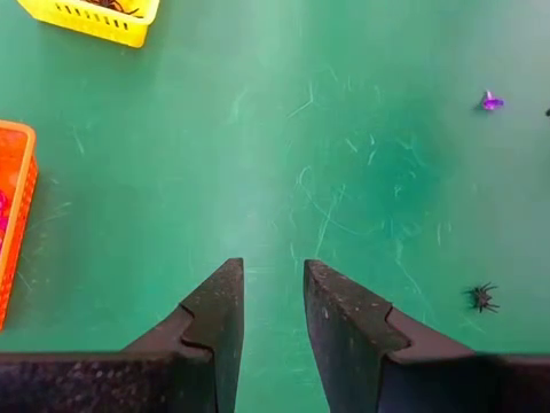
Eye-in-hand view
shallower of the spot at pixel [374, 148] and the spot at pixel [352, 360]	The spot at pixel [352, 360]
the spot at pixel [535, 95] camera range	45.0 centimeters
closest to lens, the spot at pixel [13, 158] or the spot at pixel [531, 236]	The spot at pixel [13, 158]
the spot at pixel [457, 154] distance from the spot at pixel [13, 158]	40.8 centimeters
